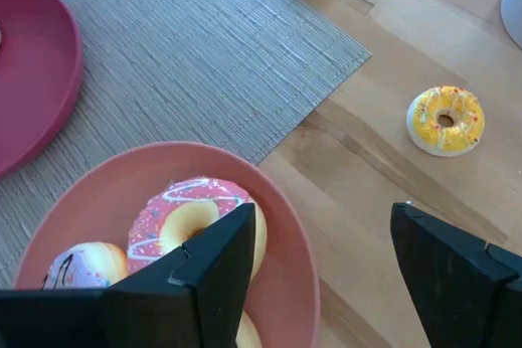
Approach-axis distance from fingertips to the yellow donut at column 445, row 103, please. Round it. approximately 12 centimetres
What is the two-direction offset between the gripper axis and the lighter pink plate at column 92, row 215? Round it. left by 16 centimetres, then down by 6 centimetres
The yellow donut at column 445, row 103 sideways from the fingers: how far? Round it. right by 9 centimetres
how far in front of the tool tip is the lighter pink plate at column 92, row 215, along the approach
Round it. approximately 11 centimetres
